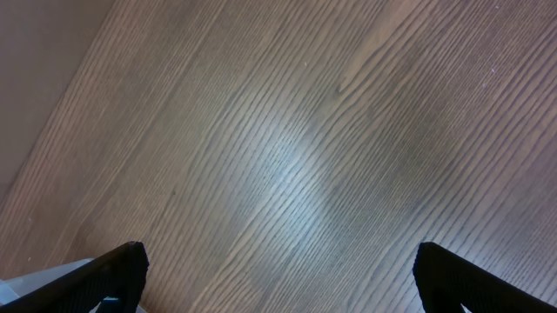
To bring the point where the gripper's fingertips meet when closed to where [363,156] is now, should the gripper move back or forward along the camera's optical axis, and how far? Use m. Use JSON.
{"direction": "forward", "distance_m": 0.268}

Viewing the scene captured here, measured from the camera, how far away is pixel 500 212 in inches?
12.98

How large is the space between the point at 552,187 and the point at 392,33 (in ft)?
0.846

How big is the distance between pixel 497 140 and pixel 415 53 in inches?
5.60

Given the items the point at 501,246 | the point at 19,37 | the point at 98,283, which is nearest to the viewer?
the point at 98,283

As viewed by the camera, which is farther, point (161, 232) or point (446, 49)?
point (161, 232)

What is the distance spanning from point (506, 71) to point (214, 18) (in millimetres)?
384

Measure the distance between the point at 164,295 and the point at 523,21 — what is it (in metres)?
0.591

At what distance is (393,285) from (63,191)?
1.703 feet

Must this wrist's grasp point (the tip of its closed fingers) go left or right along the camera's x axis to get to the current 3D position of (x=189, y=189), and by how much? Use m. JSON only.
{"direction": "left", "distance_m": 0.126}

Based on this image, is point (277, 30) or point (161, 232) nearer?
point (277, 30)

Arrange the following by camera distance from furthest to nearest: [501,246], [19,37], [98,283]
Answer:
[19,37]
[501,246]
[98,283]

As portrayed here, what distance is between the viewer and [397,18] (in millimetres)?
357

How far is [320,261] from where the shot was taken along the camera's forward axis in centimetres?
37.1

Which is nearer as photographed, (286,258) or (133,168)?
(286,258)

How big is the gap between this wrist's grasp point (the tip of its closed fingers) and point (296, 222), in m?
0.291

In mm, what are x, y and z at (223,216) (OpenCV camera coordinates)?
(-75, 86, 401)

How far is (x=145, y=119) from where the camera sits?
42.9cm

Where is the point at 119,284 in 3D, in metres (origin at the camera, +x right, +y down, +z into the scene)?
(-0.046, 0.038, 0.082)

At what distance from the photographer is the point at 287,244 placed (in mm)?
381

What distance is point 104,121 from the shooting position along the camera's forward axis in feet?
1.458

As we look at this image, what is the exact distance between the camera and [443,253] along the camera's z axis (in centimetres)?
8.1

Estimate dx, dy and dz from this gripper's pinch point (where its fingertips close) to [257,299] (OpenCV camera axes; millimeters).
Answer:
(-26, 164, 293)

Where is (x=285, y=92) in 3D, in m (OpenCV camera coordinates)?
(0.014, -0.086, 0.385)

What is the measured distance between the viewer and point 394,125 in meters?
0.356

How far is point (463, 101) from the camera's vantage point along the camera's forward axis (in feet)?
1.115

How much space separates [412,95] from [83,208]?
517mm
